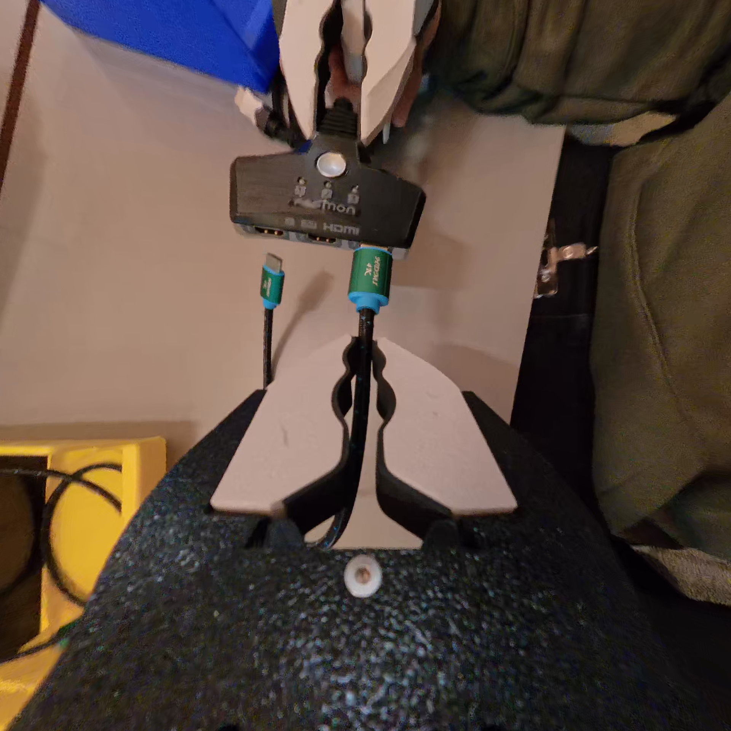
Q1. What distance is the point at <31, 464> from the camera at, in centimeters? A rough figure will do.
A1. 31 centimeters

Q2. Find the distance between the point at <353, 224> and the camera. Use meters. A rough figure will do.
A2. 0.15 meters

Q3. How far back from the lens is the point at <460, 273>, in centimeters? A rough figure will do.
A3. 27 centimeters

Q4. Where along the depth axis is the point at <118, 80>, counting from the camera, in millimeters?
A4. 332 millimeters

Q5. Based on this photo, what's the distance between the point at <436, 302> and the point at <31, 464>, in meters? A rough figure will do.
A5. 0.43 meters

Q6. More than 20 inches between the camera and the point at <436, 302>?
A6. No

